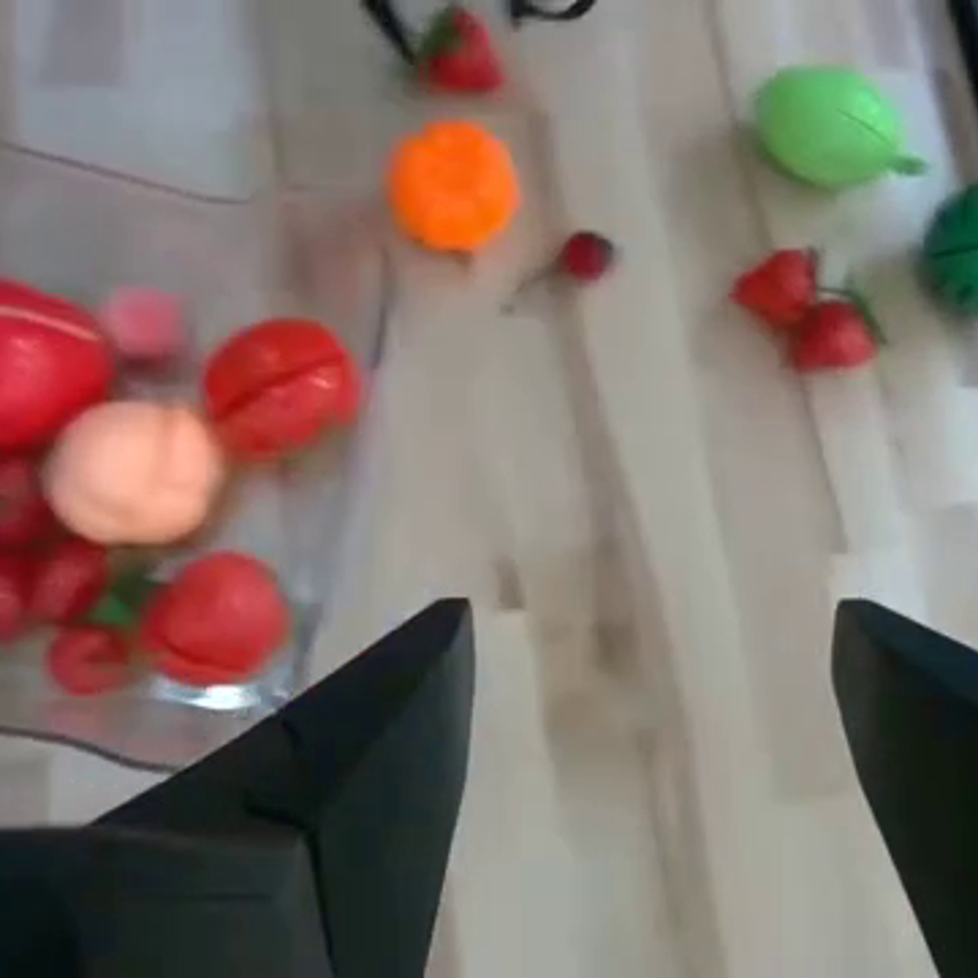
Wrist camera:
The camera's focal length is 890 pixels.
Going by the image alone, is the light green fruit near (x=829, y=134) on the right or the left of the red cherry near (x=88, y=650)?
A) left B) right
B)
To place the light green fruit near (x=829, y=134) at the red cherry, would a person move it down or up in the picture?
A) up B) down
B)
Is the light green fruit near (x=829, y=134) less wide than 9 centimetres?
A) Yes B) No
A)
